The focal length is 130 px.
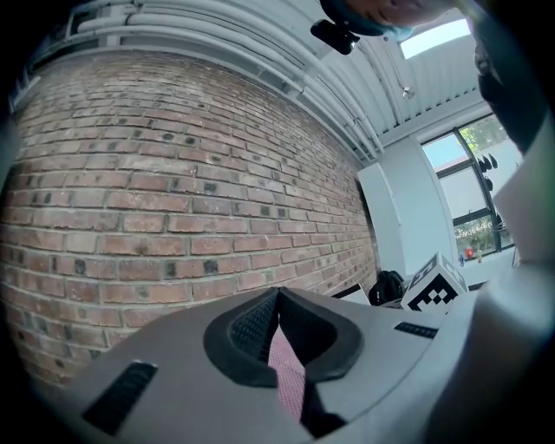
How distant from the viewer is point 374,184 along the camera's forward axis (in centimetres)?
116.5

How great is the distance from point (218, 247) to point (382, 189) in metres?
1.500

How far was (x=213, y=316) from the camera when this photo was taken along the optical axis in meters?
0.062

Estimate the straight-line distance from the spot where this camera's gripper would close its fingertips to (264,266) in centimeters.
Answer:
33.1

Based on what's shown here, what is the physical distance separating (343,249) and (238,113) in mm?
993

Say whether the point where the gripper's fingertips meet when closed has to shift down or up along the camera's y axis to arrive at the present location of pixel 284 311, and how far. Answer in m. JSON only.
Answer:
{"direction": "down", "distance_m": 0.018}

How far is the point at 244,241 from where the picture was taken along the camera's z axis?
0.403 m

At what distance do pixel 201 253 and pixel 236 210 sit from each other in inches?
6.75

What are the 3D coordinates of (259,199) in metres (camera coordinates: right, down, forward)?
(-0.066, -0.091, 0.483)

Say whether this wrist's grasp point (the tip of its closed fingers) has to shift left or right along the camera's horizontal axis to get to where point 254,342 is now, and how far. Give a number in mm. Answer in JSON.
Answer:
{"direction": "left", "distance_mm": 23}

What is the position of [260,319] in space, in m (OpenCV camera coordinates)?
(-0.012, 0.067, 0.079)

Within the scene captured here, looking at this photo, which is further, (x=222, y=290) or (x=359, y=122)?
(x=359, y=122)

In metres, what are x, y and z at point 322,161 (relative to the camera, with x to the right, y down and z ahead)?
(0.346, -0.478, 0.931)

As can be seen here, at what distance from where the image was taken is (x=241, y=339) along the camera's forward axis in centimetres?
6.1

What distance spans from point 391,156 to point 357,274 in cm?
234.7

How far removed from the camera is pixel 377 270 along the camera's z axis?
47.06 inches

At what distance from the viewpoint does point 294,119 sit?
89.1cm

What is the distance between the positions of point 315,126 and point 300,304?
1.543 metres

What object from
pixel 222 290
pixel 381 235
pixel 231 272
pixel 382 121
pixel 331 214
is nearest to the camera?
pixel 222 290

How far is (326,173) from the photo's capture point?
0.912m

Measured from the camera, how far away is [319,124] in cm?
126.0

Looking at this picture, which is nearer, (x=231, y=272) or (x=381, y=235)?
(x=231, y=272)

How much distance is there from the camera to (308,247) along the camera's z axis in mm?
578

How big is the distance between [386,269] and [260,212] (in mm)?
1380

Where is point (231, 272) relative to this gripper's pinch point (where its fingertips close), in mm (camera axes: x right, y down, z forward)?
(-139, 90, 245)

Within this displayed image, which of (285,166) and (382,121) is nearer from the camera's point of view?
(285,166)

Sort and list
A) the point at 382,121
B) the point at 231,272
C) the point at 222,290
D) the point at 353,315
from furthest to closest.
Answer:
the point at 382,121, the point at 231,272, the point at 222,290, the point at 353,315
